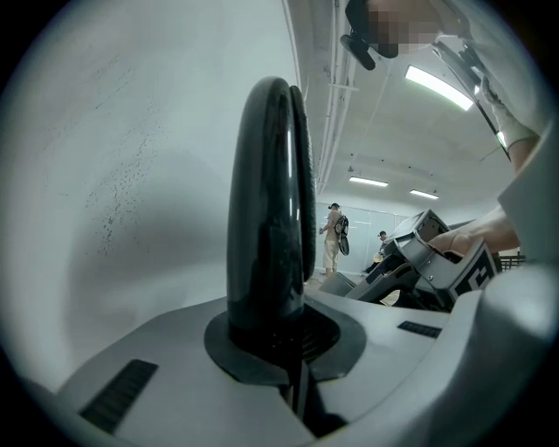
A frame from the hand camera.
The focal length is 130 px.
> Who's farther from the camera here, the spot at pixel 323,138 or the spot at pixel 355,136? Return JSON.
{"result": "spot at pixel 355,136"}
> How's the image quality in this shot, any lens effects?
It's a wide fisheye view with strong distortion, dark corners and a cool greenish tint.
> quick check: the point near 266,200 or the spot at pixel 386,193 closer to cam? Return JSON.
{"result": "point near 266,200"}
> Depth check: is the spot at pixel 325,168 in front of the spot at pixel 362,127 from the camera's point of view? Return JSON.
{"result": false}
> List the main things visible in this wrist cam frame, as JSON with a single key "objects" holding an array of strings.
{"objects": ["glossy black upright rounded part", "pale gripper body", "white surface", "grey and black device", "hand", "people in the background", "ceiling lights"]}
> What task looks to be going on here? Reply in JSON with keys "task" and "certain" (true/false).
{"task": "someone has a hand on a grey and black device, exact task unclear", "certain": false}
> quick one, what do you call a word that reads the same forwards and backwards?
It's called a palindrome.
> distance camera the spot at pixel 337,161
Measure in centimetres. Return JSON.
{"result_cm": 307}
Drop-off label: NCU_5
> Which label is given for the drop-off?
The drop-off label is NCU_5.
